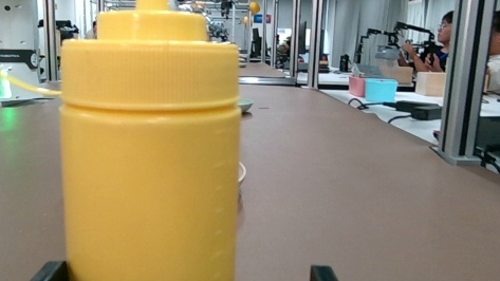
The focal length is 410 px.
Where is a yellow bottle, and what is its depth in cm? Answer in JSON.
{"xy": [150, 117], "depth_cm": 11.9}
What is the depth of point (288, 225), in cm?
38.5
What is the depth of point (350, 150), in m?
0.684
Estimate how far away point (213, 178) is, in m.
0.131
